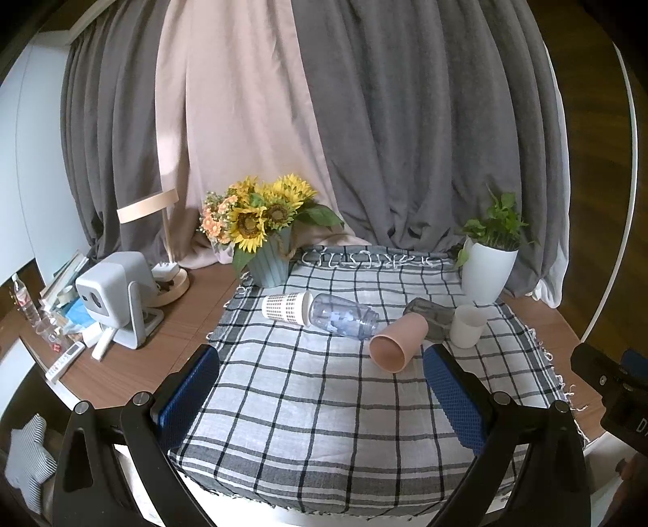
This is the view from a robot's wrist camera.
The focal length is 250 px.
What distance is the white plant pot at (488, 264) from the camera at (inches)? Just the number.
18.1

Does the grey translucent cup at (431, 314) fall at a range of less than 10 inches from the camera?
no

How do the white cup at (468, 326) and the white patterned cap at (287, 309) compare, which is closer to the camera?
white cup

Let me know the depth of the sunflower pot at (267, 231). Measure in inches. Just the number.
18.7

